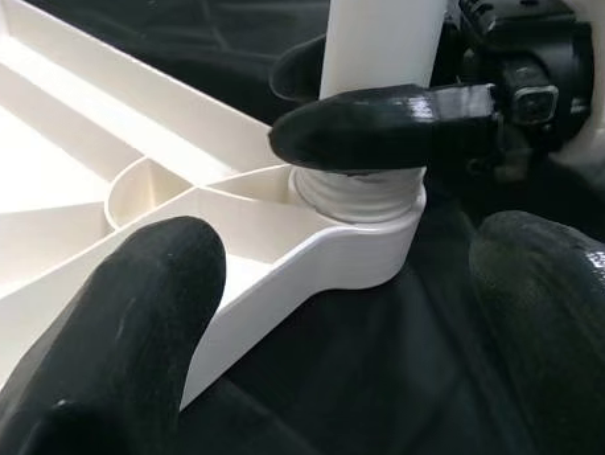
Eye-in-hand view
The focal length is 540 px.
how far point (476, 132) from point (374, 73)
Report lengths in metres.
0.034 m

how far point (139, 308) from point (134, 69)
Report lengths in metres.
0.215 m

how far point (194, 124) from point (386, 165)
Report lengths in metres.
0.116 m

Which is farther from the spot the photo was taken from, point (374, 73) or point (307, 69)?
point (307, 69)

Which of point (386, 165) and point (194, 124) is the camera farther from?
point (194, 124)

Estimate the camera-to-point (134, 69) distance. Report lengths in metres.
0.255 m

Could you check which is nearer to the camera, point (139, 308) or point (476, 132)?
point (139, 308)

